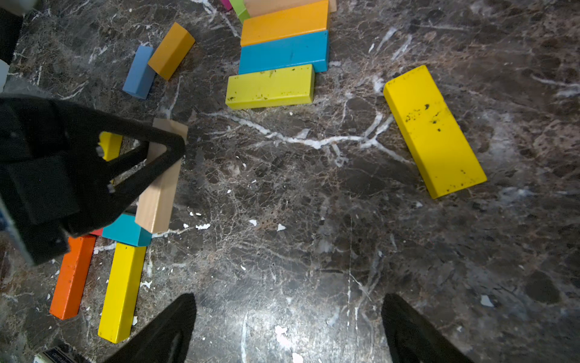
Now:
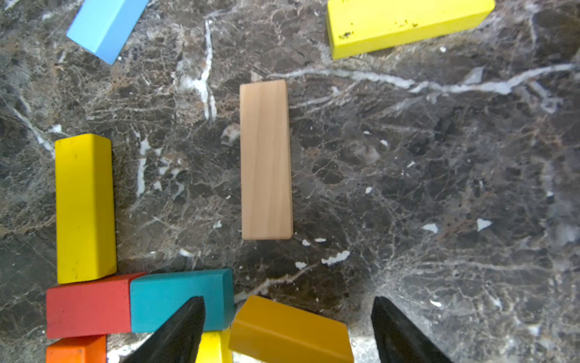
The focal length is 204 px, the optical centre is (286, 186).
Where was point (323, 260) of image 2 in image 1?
[196, 226]
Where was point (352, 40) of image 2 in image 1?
[233, 102]
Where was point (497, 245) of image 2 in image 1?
[284, 242]
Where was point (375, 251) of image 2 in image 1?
[222, 228]
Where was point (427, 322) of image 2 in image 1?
[236, 277]
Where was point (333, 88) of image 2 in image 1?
[228, 126]
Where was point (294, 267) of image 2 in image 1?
[182, 226]
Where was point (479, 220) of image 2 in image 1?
[279, 225]
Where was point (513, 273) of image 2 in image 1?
[288, 262]
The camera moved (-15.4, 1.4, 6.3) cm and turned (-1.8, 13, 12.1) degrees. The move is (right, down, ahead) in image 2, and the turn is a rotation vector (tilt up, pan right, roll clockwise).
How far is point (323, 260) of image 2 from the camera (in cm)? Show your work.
Match in image 1: (196, 226)
Lens distortion: small
Corrected for the turn = (196, 226) rotated by (1.8, -13, -12.1) degrees = (147, 250)
Parallax in x = 147 − 323 = -176 px
Pixels from centre = 147 − 286 = -139 px
Depth = (focal length × move right − pixels from centre × move ahead) ÷ parallax = (204 × (-15.4) − (-139) × 6.3) ÷ (-176) = (-3141.6 − (-875.7)) ÷ (-176) = -2265.9 ÷ (-176) = 12.9 cm
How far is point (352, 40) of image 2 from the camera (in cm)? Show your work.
Match in image 1: (233, 102)
Lens distortion: small, but non-square pixels can throw off triangulation
Estimated depth ≈ 12.2 cm
